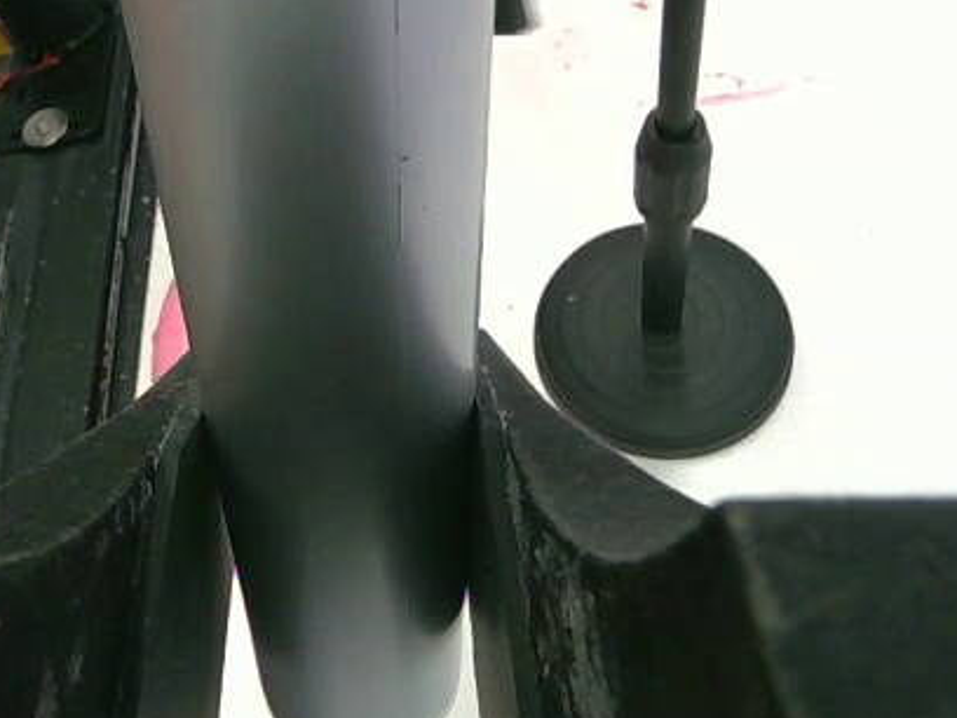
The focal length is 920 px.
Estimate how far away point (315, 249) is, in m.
0.086
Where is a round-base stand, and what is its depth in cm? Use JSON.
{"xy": [683, 393], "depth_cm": 38.1}
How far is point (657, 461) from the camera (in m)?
0.381
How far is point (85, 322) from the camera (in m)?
0.478
